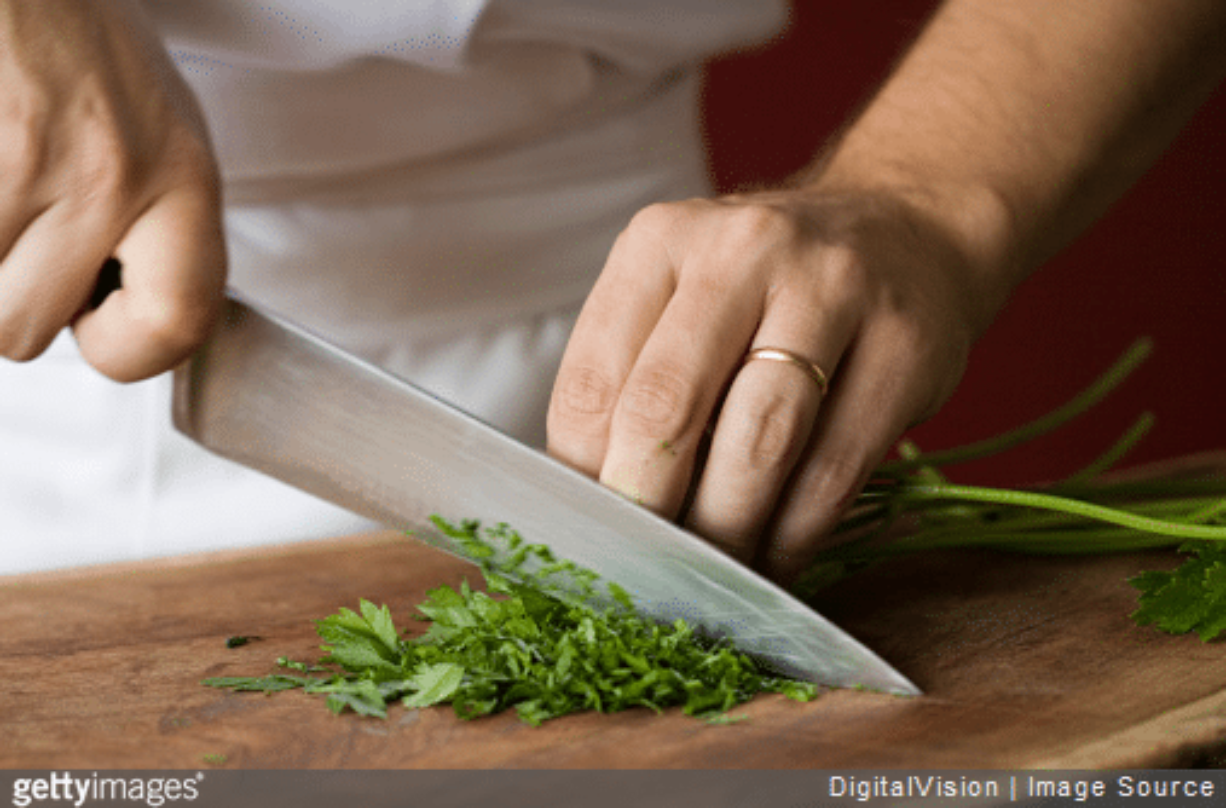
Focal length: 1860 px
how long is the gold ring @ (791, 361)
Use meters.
The span of the gold ring @ (791, 361) along its longest direction is 0.020 m.
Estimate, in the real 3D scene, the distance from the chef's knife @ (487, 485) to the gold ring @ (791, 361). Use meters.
As the crow flies, the chef's knife @ (487, 485) to the gold ring @ (791, 361) is 0.087 m.
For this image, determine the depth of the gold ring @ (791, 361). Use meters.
The z-distance from the camera to the gold ring @ (791, 361) is 0.476 m.
